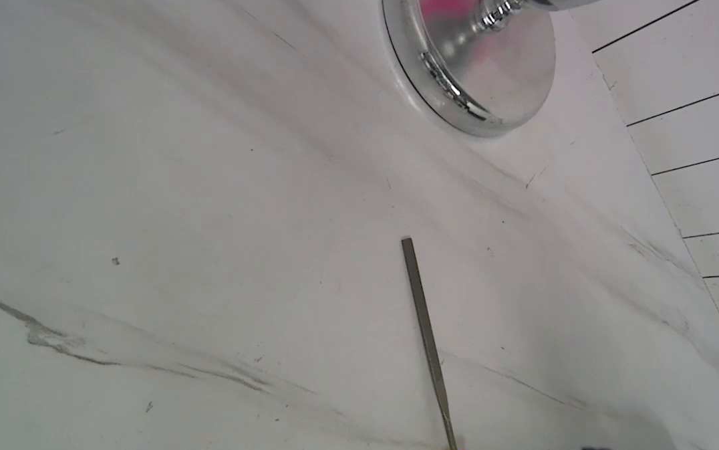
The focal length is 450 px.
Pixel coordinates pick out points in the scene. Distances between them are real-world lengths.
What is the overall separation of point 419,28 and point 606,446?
322 mm

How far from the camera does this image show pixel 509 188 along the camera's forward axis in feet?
1.09

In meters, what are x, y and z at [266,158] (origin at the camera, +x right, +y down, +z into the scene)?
(-0.047, -0.031, 0.224)

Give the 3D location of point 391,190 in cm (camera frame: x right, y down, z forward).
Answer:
(1.9, -1.9, 26.8)

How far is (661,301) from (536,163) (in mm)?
205

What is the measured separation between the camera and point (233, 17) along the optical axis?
8.84 inches

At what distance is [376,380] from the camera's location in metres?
0.24

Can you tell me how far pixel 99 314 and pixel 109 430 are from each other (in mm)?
42

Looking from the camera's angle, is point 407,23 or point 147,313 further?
point 407,23

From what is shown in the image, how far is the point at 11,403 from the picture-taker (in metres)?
0.16

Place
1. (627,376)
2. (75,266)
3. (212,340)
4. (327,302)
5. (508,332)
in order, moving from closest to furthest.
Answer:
(75,266), (212,340), (327,302), (508,332), (627,376)

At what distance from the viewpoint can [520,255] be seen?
1.078 feet

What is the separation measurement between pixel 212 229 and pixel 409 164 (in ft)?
0.42

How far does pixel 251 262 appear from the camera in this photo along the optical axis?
21.3cm

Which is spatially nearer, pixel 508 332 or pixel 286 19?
pixel 286 19

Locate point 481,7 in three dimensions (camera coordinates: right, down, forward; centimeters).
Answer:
(8.1, -13.6, 29.8)

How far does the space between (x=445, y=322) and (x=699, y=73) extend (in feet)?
1.06

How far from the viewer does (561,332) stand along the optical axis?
0.34 metres

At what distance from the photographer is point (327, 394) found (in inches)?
8.93

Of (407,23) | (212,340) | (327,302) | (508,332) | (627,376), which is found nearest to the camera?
(212,340)

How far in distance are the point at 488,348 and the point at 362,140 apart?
150 mm

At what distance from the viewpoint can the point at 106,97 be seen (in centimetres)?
18.6

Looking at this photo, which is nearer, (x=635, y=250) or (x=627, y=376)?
(x=627, y=376)
